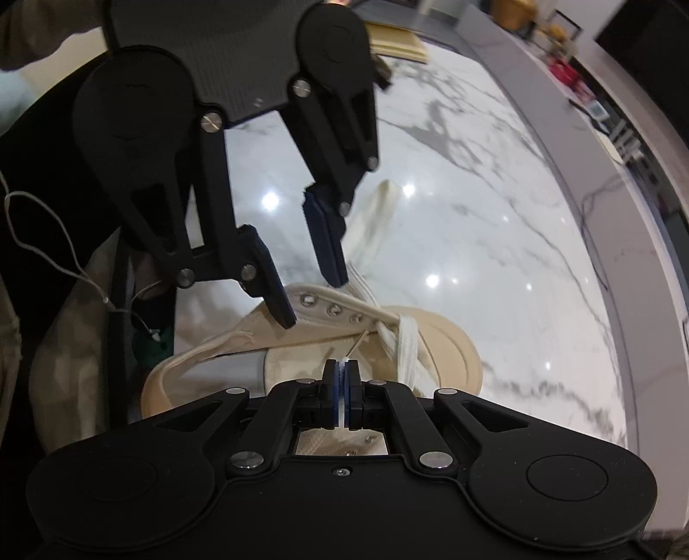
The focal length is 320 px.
Need to know the nearer one: the spot at pixel (x=496, y=441) or the spot at pixel (x=496, y=56).
Answer: the spot at pixel (x=496, y=441)
I'm trying to tell which is farther from the camera, the spot at pixel (x=321, y=477) or the shoe at (x=301, y=344).
Answer: The shoe at (x=301, y=344), I'd say.
Checking: how far is the spot at pixel (x=268, y=154) from my camera right now? Roughly is fine.
Answer: It's about 0.32 meters away.
I'd like the distance from the camera to the spot at pixel (x=303, y=16). Roughly is fine.
Answer: I'd say 0.09 meters.
How far off is the spot at pixel (x=331, y=89) from whoever took this picture? Roughly is fine.
Answer: The depth is 0.11 meters.
